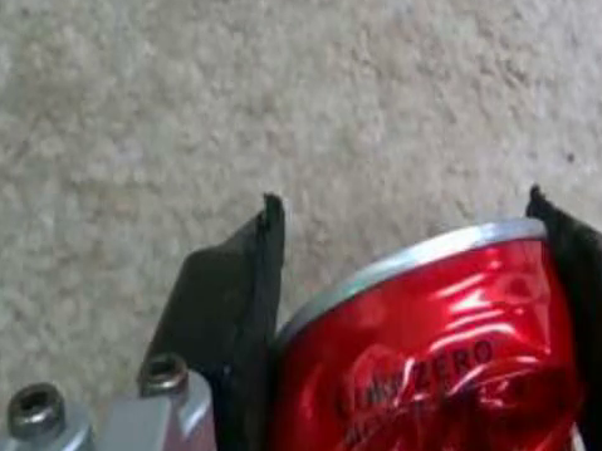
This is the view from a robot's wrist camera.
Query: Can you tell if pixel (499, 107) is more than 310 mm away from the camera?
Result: No.
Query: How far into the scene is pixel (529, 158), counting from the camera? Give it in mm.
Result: 163 mm.
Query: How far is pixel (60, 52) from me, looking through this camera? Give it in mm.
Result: 147 mm.
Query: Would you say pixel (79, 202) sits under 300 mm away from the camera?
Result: Yes.
